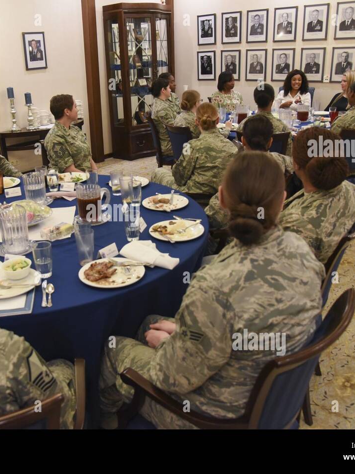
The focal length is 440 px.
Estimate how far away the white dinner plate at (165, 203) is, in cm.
248.4
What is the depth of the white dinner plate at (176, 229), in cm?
213.3
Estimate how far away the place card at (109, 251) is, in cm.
193.9
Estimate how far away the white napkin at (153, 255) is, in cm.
187.1
